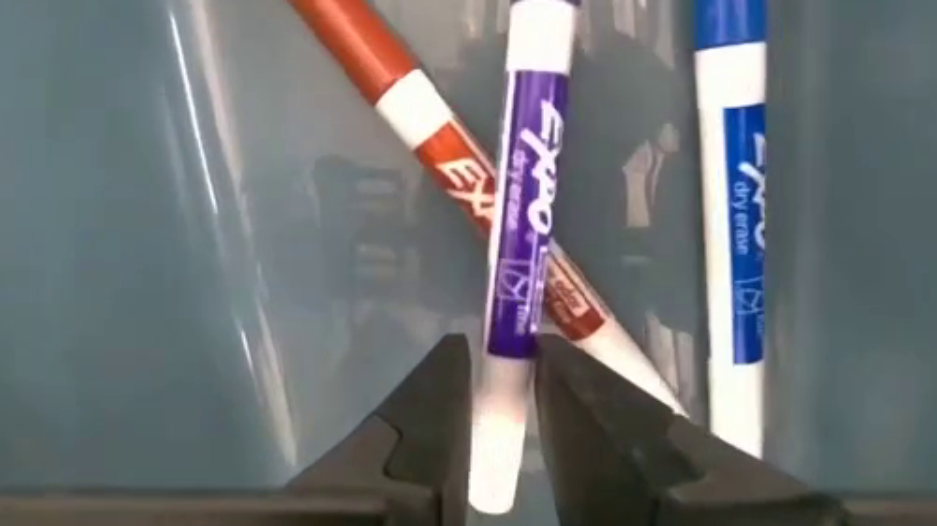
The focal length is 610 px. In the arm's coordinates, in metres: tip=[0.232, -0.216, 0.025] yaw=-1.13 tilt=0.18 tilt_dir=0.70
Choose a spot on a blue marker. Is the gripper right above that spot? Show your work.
Blue marker: pixel (731, 173)
Spot straight below the gripper: (486, 337)
Offset right in the picture ≈ 0.043 m
Offset up in the picture ≈ 0.035 m
Picture right, in the arm's axes = (cos(yaw), sin(yaw)) = (cos(-1.13), sin(-1.13)) = (0.427, -0.904)
Picture up, in the arm's axes = (-sin(yaw), cos(yaw)) = (0.904, 0.427)
Move = offset right × picture right + offset up × picture up = 0.043 × (0.427, -0.904) + 0.035 × (0.904, 0.427) = (0.050, -0.024) m
Goal = tip + move = (0.232, -0.216) + (0.050, -0.024) = (0.282, -0.240) m
Length of the move = √(0.050² + (-0.024)²) = 0.055 m
Lined up (within 0.02 m)? 0.055 ≥ 0.02, so no
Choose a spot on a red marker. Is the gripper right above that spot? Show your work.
Red marker: pixel (379, 68)
Spot straight below the gripper: (486, 337)
Offset right in the picture ≈ -0.020 m
Offset up in the picture ≈ 0.053 m
Picture right, in the arm's axes = (cos(yaw), sin(yaw)) = (cos(-1.13), sin(-1.13)) = (0.427, -0.904)
Picture up, in the arm's axes = (-sin(yaw), cos(yaw)) = (0.904, 0.427)
Move = offset right × picture right + offset up × picture up = -0.020 × (0.427, -0.904) + 0.053 × (0.904, 0.427) = (0.039, 0.041) m
Goal = tip + move = (0.232, -0.216) + (0.039, 0.041) = (0.271, -0.175) m
Length of the move = √(0.039² + 0.041²) = 0.057 m
Lined up (within 0.02 m)? 0.057 ≥ 0.02, so no
